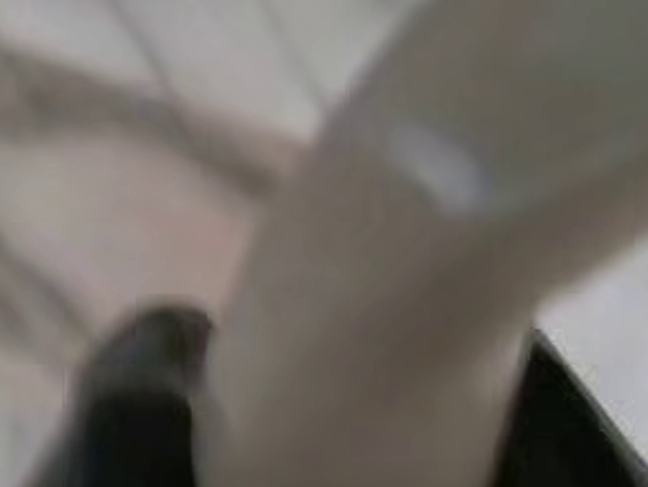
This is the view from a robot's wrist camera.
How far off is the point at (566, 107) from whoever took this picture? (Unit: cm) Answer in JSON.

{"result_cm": 7.2}

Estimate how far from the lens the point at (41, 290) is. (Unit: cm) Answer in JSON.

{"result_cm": 65.0}

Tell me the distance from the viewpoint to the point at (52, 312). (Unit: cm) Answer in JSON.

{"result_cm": 64.7}

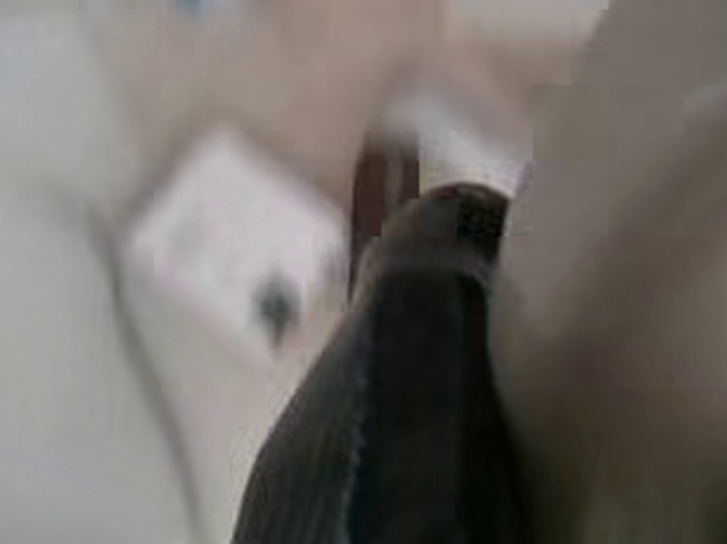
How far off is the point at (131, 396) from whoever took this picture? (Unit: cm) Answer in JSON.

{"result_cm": 70.7}

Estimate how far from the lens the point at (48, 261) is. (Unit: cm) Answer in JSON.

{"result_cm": 73.1}

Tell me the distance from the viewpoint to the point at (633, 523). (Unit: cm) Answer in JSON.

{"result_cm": 6.4}

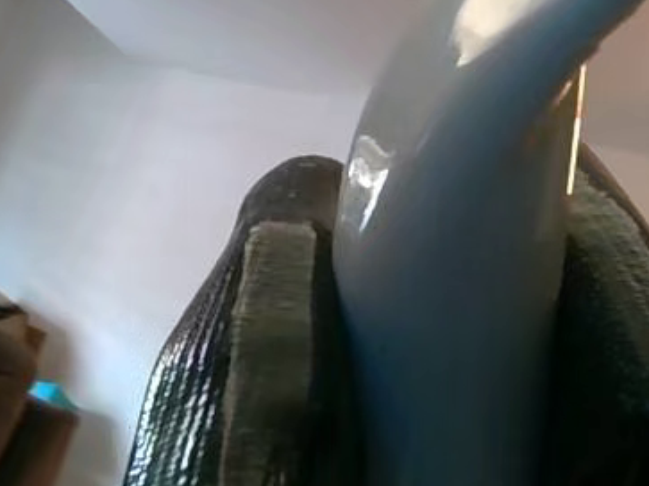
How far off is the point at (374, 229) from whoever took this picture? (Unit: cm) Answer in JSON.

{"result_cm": 6.2}

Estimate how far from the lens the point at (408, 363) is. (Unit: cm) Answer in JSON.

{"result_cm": 6.5}

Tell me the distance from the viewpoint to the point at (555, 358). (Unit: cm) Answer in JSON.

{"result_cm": 6.8}

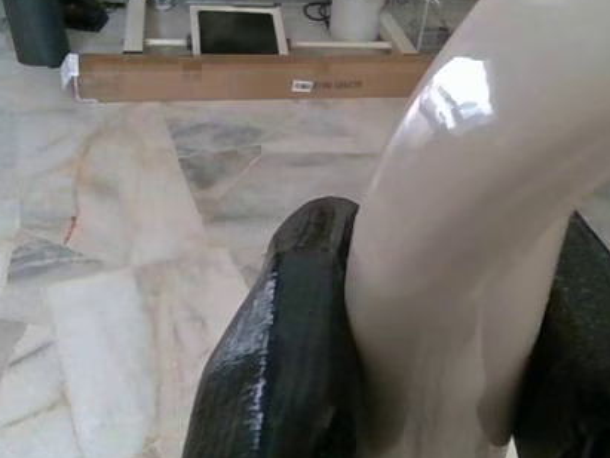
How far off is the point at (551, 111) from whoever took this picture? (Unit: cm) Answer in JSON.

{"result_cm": 7.6}

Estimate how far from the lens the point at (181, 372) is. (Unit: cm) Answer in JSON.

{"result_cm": 93.1}

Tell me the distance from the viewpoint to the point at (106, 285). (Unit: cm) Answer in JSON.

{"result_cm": 105.6}

